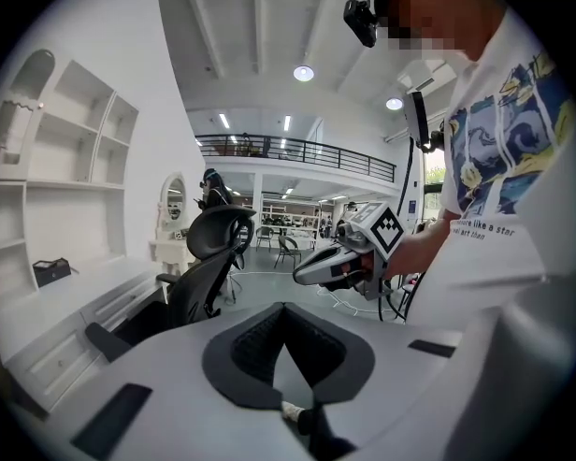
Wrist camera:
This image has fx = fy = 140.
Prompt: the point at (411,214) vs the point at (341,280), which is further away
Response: the point at (411,214)

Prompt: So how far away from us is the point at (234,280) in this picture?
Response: approx. 7 feet

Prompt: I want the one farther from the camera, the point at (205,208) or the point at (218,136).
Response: the point at (218,136)

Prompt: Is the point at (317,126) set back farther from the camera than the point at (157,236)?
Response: yes

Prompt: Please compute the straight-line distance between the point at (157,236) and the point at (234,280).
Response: approx. 4 feet

